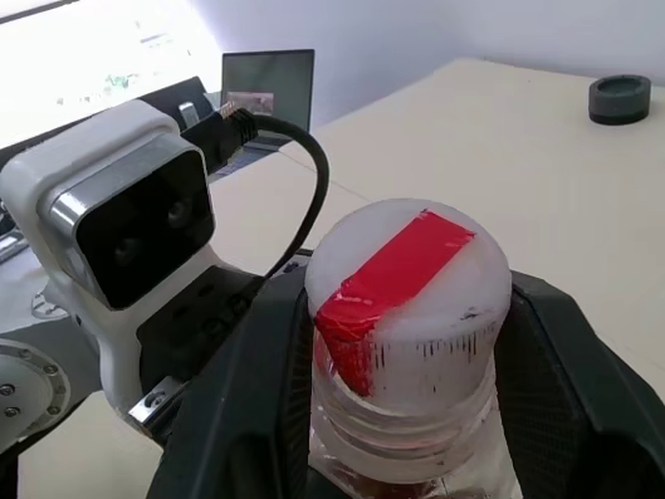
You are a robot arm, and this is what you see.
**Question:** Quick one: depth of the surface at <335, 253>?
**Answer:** ~3 inches

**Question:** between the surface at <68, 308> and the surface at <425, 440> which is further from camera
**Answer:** the surface at <68, 308>

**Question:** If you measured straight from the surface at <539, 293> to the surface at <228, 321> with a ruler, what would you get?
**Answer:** ~4 inches

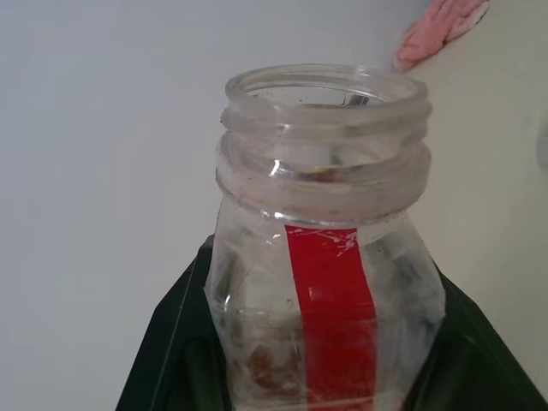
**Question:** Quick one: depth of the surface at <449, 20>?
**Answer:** ~21 inches

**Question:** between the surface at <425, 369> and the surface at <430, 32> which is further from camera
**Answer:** the surface at <430, 32>

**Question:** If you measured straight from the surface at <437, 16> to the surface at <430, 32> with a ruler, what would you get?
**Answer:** ~1 inch

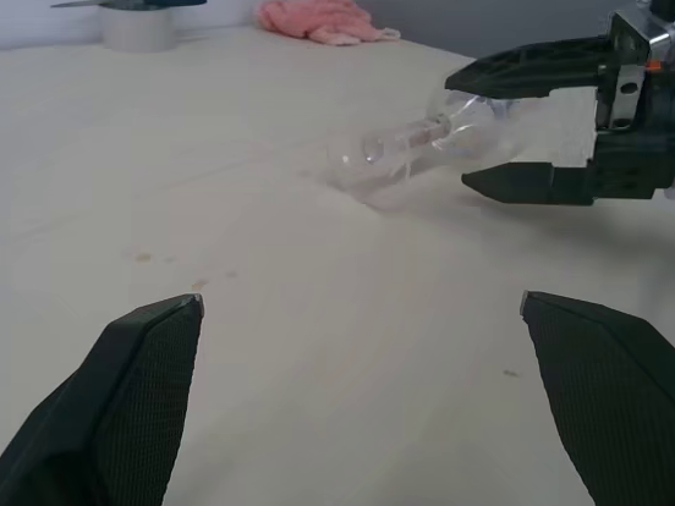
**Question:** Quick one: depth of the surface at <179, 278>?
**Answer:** ~9 inches

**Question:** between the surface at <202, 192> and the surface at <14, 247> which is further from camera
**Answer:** the surface at <202, 192>

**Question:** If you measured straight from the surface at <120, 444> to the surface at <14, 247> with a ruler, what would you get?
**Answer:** ~9 inches

